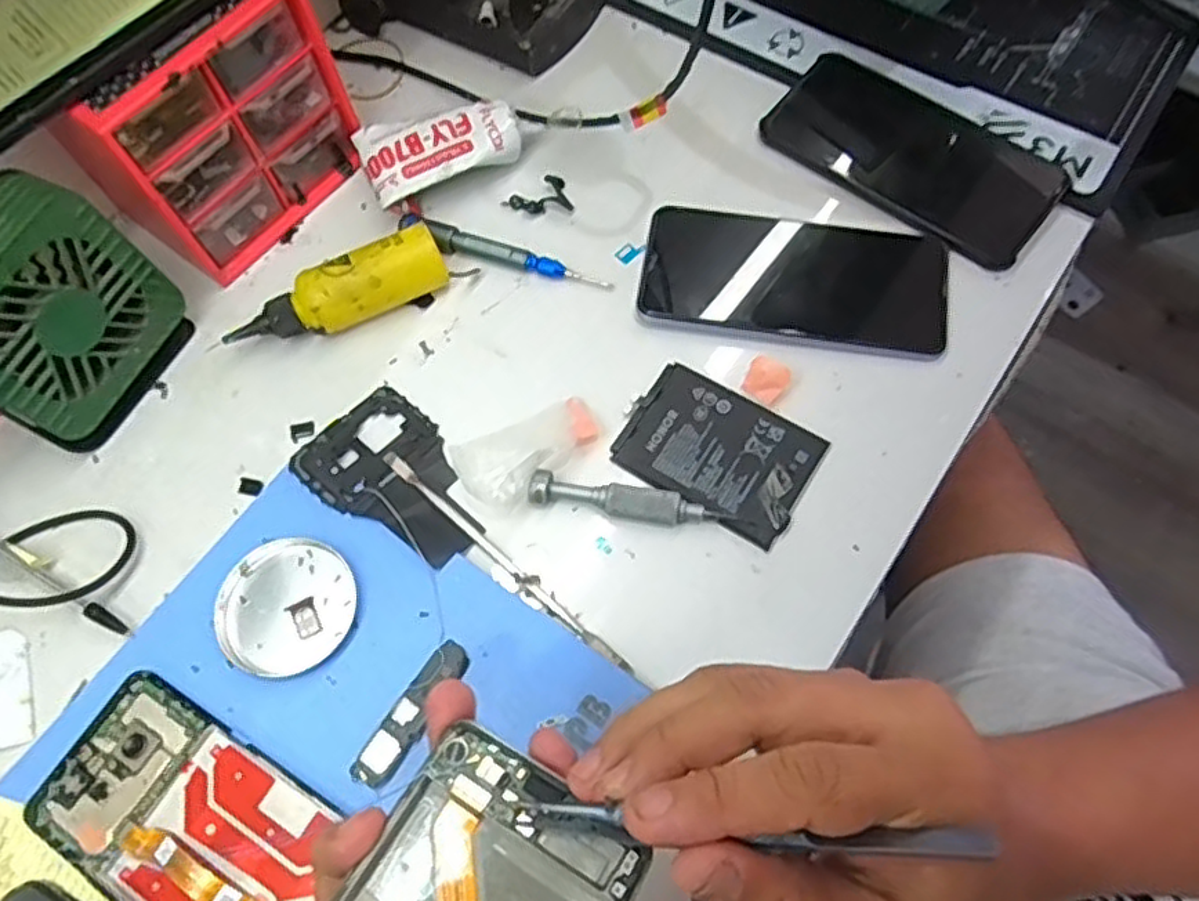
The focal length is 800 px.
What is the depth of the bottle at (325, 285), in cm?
43.7
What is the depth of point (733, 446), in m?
0.40
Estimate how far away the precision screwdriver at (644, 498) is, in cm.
39.3
